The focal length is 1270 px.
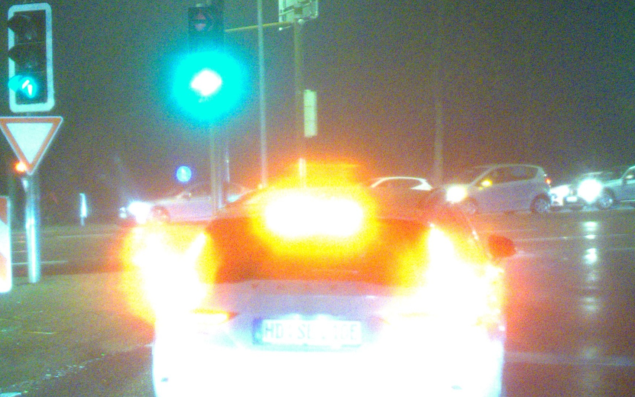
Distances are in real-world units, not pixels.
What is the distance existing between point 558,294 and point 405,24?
3653 centimetres

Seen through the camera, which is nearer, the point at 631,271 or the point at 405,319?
the point at 405,319

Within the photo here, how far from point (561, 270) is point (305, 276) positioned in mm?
13049

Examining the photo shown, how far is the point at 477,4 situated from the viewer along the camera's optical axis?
51.9 m

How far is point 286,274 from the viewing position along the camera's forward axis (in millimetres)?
6265

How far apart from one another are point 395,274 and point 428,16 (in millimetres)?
47121

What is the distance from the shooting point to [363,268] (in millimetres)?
6368

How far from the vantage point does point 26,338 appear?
10.9 metres

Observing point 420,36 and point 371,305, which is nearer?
point 371,305

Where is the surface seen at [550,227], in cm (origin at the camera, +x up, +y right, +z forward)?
(-68, 549, 2996)

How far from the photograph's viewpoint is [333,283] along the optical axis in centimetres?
605

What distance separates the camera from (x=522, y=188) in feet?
123

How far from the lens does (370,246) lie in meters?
6.00

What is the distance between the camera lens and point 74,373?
32.2 ft

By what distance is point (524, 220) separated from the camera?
33.7 metres

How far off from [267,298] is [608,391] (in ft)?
13.0

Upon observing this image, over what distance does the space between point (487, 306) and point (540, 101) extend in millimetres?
61278

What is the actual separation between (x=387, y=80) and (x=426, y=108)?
2.41m

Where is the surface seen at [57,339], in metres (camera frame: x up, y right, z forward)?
(-1.20, -2.23, 10.95)

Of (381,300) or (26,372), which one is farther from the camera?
(26,372)

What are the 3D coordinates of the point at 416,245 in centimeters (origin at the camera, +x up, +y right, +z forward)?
(-22, 47, 604)

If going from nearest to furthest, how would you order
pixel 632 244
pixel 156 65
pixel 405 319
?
pixel 405 319, pixel 632 244, pixel 156 65

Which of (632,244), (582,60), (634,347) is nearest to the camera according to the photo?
(634,347)
